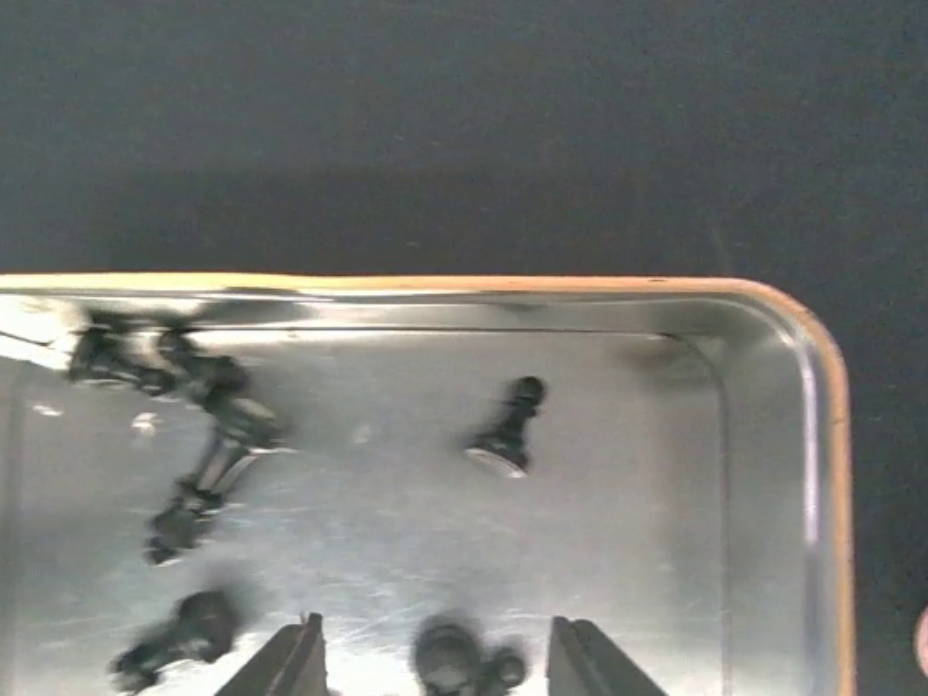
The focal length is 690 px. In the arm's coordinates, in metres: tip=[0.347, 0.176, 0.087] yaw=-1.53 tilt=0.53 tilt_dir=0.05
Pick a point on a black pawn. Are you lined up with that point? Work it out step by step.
Black pawn: at (201, 630)
Where the gripper would land: (437, 579)
Offset right in the picture ~ -0.054 m
Offset up in the picture ~ -0.011 m
Picture right, in the arm's axes = (cos(yaw), sin(yaw)) = (cos(-1.53), sin(-1.53)) = (0.041, -0.999)
Picture up, in the arm's axes = (-sin(yaw), cos(yaw)) = (0.999, 0.041)
Move = offset right * picture right + offset up * picture up = -0.054 * (0.041, -0.999) + (-0.011) * (0.999, 0.041) = (-0.013, 0.053) m
Goal = tip + move = (0.347, 0.176) + (-0.013, 0.053) = (0.334, 0.229) m
Length of the move = sqrt((-0.013)**2 + 0.053**2) = 0.055 m
Lined up (within 0.02 m)? 0.055 >= 0.02, so no
